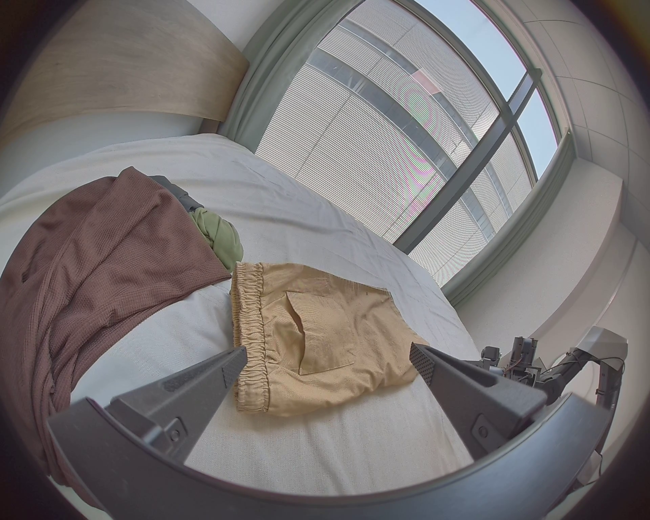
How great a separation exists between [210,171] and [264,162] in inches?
21.12

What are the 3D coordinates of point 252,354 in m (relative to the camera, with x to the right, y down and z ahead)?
(-0.071, 0.092, 0.152)

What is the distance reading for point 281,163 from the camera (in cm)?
105.2

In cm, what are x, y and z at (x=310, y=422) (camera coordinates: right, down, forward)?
(-1.7, 20.0, 16.8)

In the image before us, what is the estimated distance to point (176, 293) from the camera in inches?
5.89

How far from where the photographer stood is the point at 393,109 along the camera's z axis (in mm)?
893

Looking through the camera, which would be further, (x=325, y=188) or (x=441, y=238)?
(x=441, y=238)

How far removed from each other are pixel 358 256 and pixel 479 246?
160.7 centimetres

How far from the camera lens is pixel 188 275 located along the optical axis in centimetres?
17.4

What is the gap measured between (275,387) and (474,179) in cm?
169.9

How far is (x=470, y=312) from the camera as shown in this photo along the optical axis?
154.3cm

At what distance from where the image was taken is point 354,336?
307mm

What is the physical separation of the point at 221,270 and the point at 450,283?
194.0 centimetres

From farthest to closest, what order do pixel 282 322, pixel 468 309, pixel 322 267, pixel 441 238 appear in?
1. pixel 468 309
2. pixel 441 238
3. pixel 322 267
4. pixel 282 322

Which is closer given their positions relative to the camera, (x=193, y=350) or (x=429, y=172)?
(x=193, y=350)

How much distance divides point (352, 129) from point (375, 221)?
27.27 inches

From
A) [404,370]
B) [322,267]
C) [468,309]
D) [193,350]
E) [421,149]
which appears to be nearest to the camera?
[193,350]

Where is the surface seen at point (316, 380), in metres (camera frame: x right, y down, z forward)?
(-0.010, 0.146, 0.188)

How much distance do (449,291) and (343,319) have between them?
5.751 ft

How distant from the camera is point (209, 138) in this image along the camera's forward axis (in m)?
0.642

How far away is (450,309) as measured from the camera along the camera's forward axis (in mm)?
992

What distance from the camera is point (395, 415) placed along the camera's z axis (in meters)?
0.232

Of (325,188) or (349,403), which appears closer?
(349,403)
